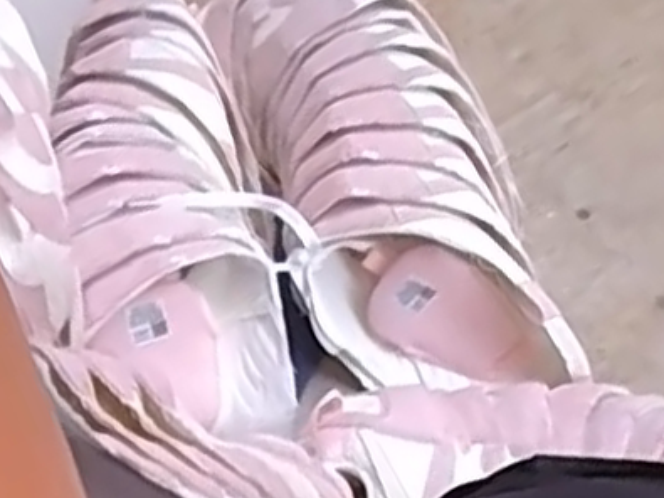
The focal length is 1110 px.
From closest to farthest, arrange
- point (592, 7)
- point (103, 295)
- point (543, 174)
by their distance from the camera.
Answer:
point (103, 295) → point (543, 174) → point (592, 7)

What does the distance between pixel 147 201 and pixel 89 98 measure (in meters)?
0.12

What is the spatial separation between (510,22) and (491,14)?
0.02 meters

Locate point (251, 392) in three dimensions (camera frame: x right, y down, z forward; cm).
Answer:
(-5.2, 9.4, 73.8)

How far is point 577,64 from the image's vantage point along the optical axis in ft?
3.17

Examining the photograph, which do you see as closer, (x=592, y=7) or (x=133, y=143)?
(x=133, y=143)

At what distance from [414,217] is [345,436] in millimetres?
148

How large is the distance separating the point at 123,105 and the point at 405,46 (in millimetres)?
204

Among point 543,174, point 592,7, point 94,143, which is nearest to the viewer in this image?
point 94,143

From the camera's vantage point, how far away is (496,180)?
2.494 feet

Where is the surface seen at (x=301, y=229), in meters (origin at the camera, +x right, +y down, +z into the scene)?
(-0.020, -0.013, 0.726)

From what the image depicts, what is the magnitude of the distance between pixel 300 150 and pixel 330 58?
0.07 meters

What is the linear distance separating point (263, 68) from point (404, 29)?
11.0cm

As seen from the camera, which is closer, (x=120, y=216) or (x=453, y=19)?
(x=120, y=216)

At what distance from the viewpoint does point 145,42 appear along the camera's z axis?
821 mm

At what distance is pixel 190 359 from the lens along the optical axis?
742mm

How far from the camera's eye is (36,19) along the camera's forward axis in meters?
1.08

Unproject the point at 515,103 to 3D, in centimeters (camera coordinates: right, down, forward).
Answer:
(15.7, -12.5, 94.5)

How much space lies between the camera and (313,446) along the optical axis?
26.16 inches

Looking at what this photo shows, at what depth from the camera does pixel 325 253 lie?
0.75 metres

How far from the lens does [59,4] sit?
107.9 cm

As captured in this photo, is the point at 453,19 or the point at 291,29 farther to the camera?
the point at 453,19

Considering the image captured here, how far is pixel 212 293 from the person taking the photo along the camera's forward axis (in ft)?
2.45
